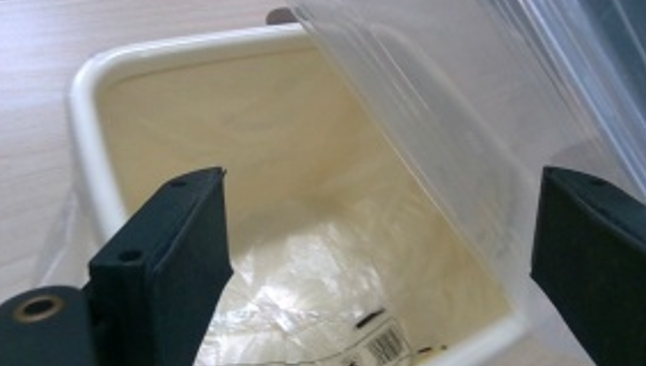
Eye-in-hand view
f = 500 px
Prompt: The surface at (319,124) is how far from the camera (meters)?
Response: 0.292

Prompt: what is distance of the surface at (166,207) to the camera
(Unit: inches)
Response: 3.4

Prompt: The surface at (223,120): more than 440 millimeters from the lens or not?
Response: no

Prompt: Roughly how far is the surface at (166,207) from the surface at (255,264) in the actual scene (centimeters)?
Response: 23.0

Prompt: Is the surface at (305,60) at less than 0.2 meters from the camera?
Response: no

